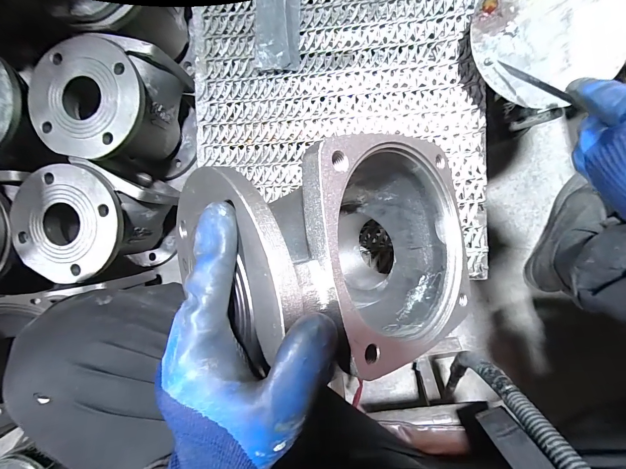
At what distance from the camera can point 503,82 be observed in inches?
13.47

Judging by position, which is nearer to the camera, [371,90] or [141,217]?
[371,90]

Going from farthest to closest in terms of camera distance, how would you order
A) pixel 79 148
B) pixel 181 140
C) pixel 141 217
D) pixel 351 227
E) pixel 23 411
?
pixel 181 140 → pixel 141 217 → pixel 79 148 → pixel 351 227 → pixel 23 411

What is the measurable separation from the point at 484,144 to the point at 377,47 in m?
0.188

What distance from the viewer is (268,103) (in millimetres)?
418

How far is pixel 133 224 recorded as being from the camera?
1.638ft

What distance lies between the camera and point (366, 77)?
1.319ft

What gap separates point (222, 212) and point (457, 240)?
19.4 centimetres

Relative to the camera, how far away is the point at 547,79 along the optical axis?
33.9 centimetres

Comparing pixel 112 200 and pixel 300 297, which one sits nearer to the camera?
pixel 300 297

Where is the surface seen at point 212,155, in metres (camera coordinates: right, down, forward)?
(-0.141, -0.110, 0.425)

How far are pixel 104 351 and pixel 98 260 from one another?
0.912 feet

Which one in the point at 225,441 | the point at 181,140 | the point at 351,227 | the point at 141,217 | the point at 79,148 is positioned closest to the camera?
the point at 225,441

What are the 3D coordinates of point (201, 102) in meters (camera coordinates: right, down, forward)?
(-0.154, -0.183, 0.420)

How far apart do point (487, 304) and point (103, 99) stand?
0.733m

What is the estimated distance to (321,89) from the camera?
408 mm

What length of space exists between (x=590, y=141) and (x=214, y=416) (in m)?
0.348

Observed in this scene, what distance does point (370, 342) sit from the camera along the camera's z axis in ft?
0.586

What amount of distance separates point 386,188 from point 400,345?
138 mm

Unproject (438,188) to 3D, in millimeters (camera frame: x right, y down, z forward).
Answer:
(103, -38, 250)

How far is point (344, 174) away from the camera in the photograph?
177 mm

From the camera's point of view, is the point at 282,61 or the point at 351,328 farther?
the point at 282,61

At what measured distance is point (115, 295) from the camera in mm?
258
